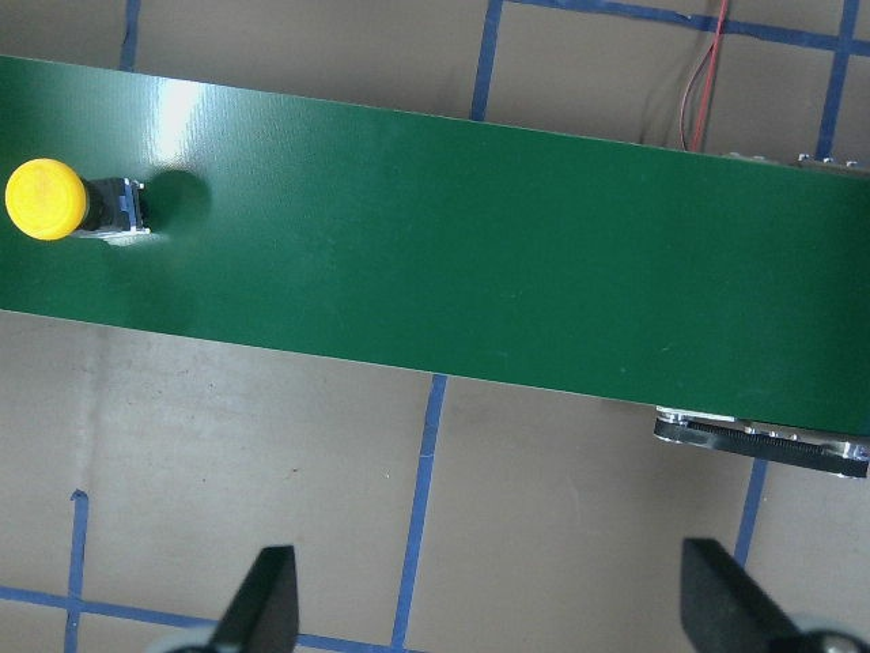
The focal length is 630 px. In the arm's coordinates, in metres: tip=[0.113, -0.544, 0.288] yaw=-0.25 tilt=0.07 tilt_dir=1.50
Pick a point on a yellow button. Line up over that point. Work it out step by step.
Yellow button: pixel (45, 200)
Where the gripper would land: (461, 390)
Gap right in the image: about -0.205 m
Gap up in the image: about 0.117 m
Image right, in the arm's axes = (cos(yaw), sin(yaw)) = (cos(-0.25), sin(-0.25)) = (0.969, -0.247)
Image up, in the arm's axes = (-sin(yaw), cos(yaw)) = (0.247, 0.969)
Move = gap right * image right + gap up * image up = -0.205 * (0.969, -0.247) + 0.117 * (0.247, 0.969) = (-0.170, 0.164) m
Goal = tip + move = (0.113, -0.544) + (-0.170, 0.164) = (-0.057, -0.380) m
Length of the move = sqrt((-0.170)^2 + 0.164^2) = 0.236 m
Already lined up (within 0.02 m)? 0.236 >= 0.02, so no
